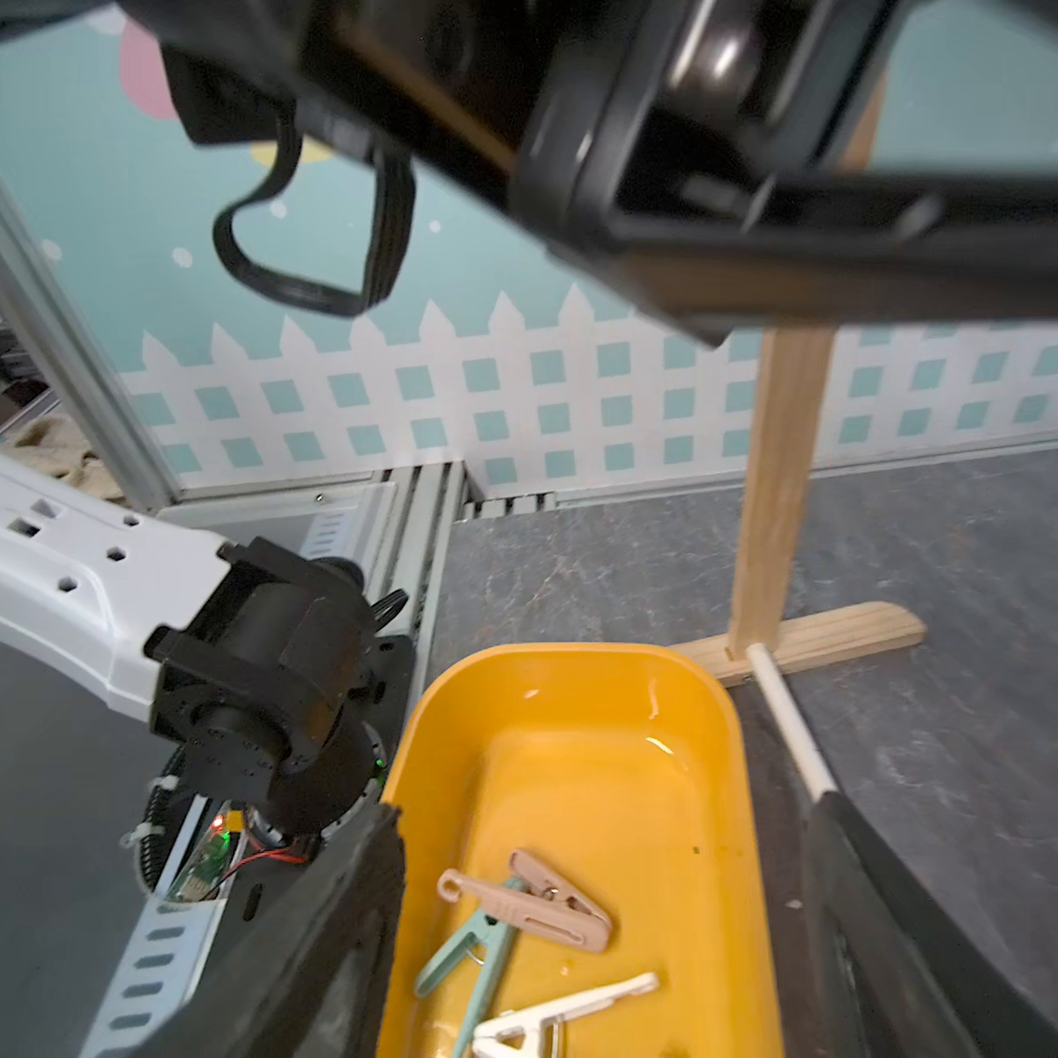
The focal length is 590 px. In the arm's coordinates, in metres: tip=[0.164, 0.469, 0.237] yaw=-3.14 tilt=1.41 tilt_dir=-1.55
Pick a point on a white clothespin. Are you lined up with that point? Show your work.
White clothespin: at (569, 1008)
Where the gripper would land, going straight down: below the image
Offset right in the image ~ -0.026 m
Offset up in the image ~ 0.041 m
Image right, in the arm's axes = (cos(yaw), sin(yaw)) = (cos(-3.14), sin(-3.14)) = (-1.000, -0.002)
Image up, in the arm's axes = (-sin(yaw), cos(yaw)) = (0.002, -1.000)
Move = offset right * image right + offset up * image up = -0.026 * (-1.000, -0.002) + 0.041 * (0.002, -1.000) = (0.026, -0.041) m
Target = tip + move = (0.164, 0.469) + (0.026, -0.041) = (0.190, 0.428) m
Length of the move = sqrt(0.026**2 + (-0.041)**2) = 0.049 m
Lined up (within 0.02 m)? 0.049 >= 0.02, so no
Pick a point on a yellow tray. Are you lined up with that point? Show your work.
Yellow tray: at (569, 755)
Where the gripper would land, going straight down: below the image
Offset right in the image ~ -0.032 m
Offset up in the image ~ 0.155 m
Image right, in the arm's axes = (cos(yaw), sin(yaw)) = (cos(-3.14), sin(-3.14)) = (-1.000, -0.002)
Image up, in the arm's axes = (-sin(yaw), cos(yaw)) = (0.002, -1.000)
Move = offset right * image right + offset up * image up = -0.032 * (-1.000, -0.002) + 0.155 * (0.002, -1.000) = (0.032, -0.155) m
Target = tip + move = (0.164, 0.469) + (0.032, -0.155) = (0.196, 0.314) m
Length of the move = sqrt(0.032**2 + (-0.155)**2) = 0.158 m
Lined up (within 0.02 m)? 0.158 >= 0.02, so no
